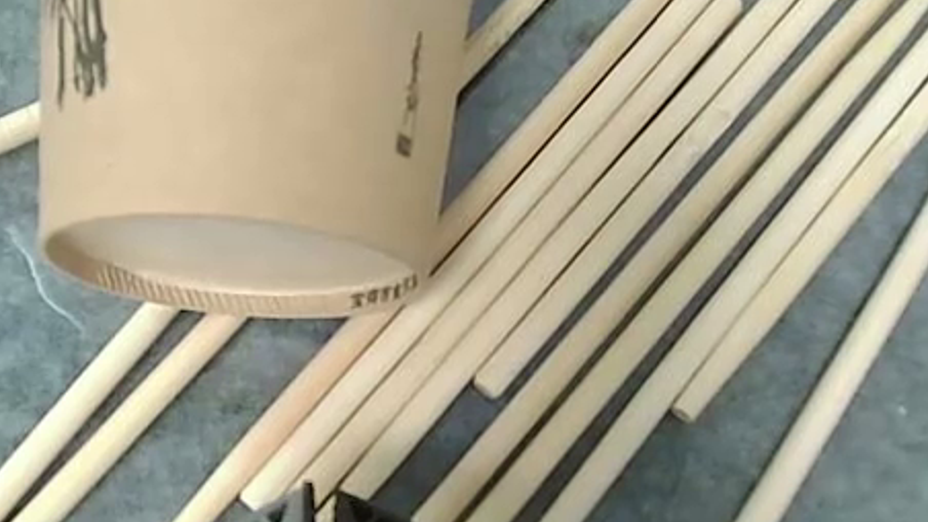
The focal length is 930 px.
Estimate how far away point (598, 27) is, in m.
0.166
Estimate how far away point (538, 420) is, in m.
0.152
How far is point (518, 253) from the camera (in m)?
0.156
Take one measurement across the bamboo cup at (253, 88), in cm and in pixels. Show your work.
True size ≈ 5.1 cm
Edges: (41, 83), (455, 94)
Size in the image = √((455 − 41)² + (94 − 83)²) = 414 px
